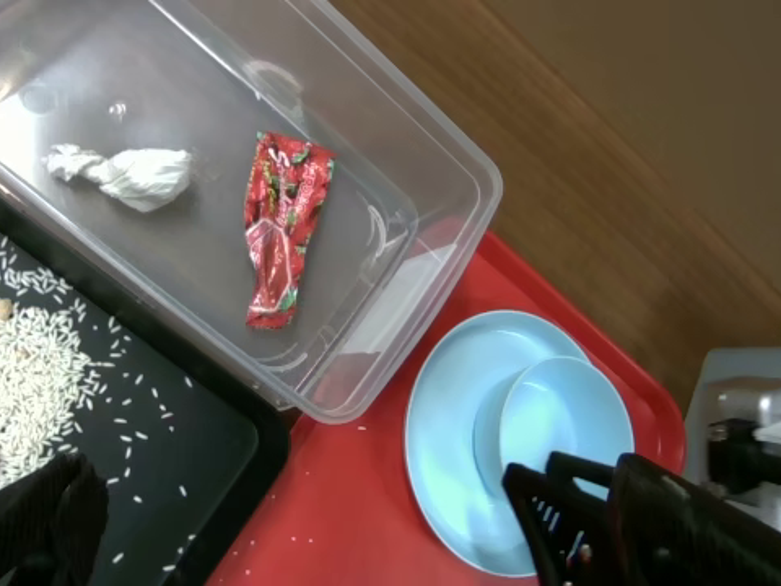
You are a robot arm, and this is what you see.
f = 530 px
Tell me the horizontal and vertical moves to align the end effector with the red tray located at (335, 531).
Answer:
1.3 cm left, then 21.1 cm down
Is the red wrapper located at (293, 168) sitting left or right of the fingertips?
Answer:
Left
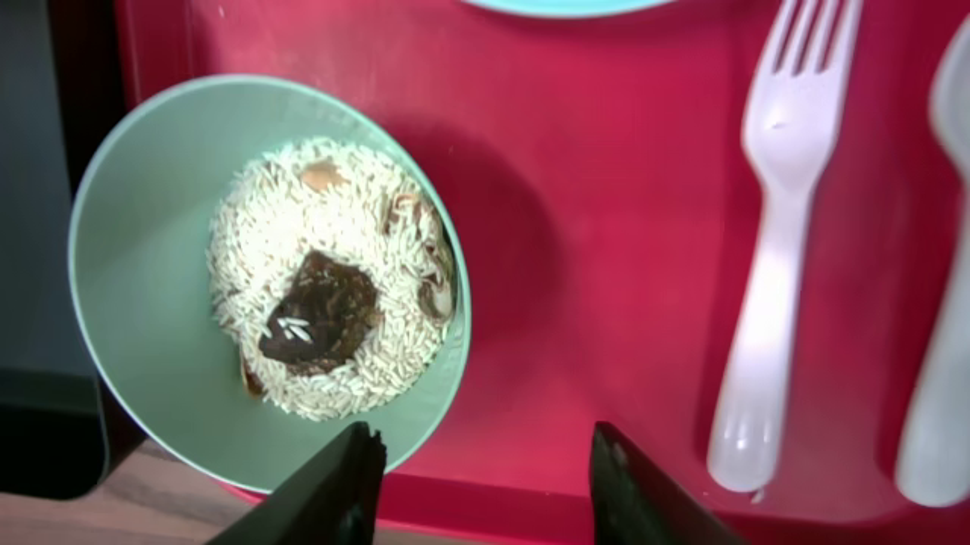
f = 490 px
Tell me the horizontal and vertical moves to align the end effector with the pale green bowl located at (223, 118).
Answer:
7.4 cm left, then 5.1 cm up
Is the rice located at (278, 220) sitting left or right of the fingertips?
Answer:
Left
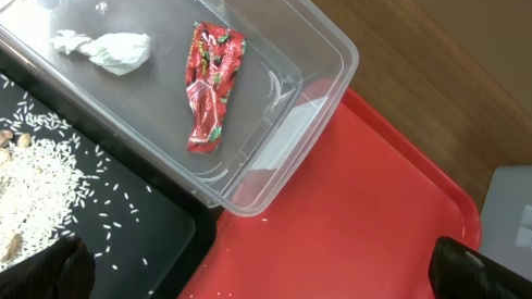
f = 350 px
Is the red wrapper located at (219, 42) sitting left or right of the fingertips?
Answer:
Left
